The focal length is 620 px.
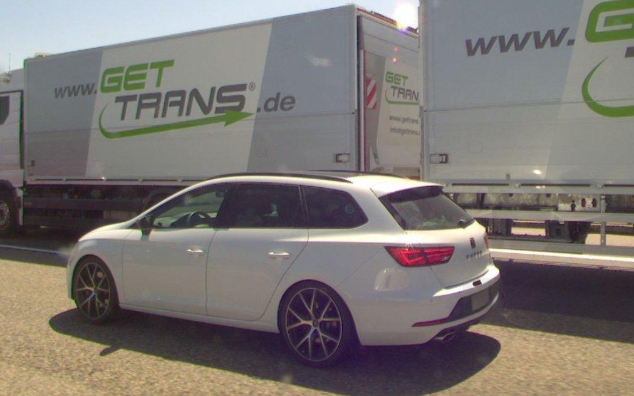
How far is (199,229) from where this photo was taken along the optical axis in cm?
547

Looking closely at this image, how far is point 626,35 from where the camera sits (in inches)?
251

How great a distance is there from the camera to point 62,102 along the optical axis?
497 inches

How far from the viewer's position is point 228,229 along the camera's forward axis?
525cm

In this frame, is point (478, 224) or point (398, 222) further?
point (478, 224)

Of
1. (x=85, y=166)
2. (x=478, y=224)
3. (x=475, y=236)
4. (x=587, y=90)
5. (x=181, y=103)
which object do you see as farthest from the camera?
(x=85, y=166)

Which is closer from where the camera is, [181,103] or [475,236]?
[475,236]

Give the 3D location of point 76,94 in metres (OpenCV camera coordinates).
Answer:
(-4.59, -1.94, 12.27)

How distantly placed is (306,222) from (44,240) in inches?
395

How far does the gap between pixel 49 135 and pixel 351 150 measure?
7313 mm

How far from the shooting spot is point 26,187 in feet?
45.4

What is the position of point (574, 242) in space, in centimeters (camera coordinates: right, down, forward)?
(328, 55, 761)

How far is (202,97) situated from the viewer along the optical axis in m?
10.4

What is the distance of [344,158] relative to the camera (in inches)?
337

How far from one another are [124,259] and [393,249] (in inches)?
110

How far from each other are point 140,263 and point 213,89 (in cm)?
494

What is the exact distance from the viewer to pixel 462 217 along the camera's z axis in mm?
5025

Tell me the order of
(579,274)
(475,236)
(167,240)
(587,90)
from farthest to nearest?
(579,274), (587,90), (167,240), (475,236)

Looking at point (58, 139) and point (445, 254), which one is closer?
point (445, 254)

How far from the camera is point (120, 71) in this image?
11658 millimetres

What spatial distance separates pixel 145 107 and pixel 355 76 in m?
4.45

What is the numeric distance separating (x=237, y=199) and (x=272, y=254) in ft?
2.34

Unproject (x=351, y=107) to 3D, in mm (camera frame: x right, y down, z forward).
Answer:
(500, -1220, 8577)
